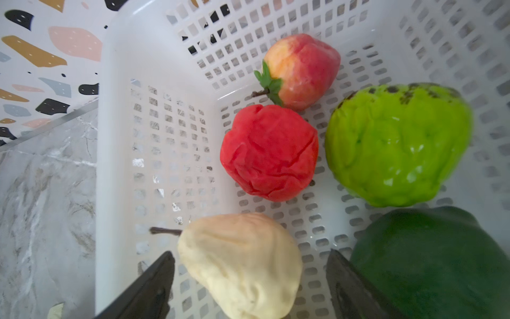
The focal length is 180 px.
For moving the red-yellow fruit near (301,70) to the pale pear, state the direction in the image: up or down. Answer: down
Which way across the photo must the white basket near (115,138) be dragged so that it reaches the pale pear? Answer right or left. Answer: right
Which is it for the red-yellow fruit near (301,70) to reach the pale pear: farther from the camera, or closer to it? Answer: closer
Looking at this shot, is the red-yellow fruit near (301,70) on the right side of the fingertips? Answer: Yep.
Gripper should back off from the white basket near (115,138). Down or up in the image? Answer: down
